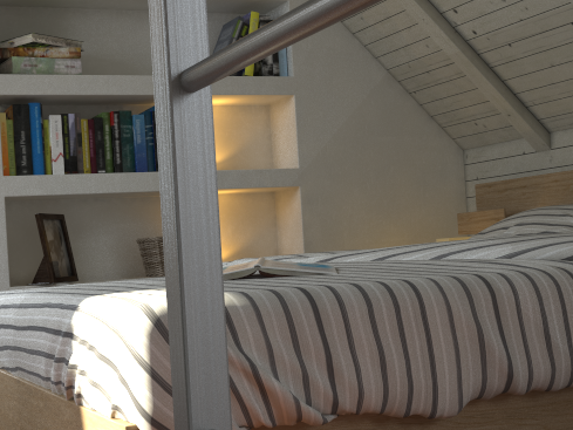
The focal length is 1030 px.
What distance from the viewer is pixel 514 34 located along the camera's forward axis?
10.5 ft

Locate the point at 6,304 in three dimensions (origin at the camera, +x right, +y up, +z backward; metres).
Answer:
(-0.64, -0.20, -2.30)

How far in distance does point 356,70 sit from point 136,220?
3.15 feet

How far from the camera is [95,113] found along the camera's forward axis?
3539 millimetres

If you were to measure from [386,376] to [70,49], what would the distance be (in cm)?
209

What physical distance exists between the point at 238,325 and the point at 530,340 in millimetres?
515

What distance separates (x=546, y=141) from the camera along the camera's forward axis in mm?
3502

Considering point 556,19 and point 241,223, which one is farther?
point 241,223

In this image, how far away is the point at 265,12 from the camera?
3.81 meters

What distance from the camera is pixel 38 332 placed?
76.7 inches

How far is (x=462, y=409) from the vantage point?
1659 millimetres

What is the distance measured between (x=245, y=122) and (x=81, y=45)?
69cm

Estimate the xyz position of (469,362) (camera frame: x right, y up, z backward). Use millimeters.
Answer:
(287, -233, -1645)

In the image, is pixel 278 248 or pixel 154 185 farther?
pixel 278 248

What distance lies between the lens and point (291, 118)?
3679 mm

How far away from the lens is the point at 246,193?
12.4 feet

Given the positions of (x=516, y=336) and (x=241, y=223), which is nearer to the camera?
(x=516, y=336)

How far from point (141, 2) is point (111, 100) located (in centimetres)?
36

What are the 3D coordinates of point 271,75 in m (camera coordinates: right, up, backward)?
(-0.06, 0.49, -3.65)

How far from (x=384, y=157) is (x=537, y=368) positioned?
214 centimetres

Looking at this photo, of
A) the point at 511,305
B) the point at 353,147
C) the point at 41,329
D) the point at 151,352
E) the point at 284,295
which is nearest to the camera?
the point at 151,352

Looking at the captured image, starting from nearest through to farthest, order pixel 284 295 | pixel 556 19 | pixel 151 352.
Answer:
pixel 151 352
pixel 284 295
pixel 556 19

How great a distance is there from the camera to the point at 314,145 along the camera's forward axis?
12.1ft
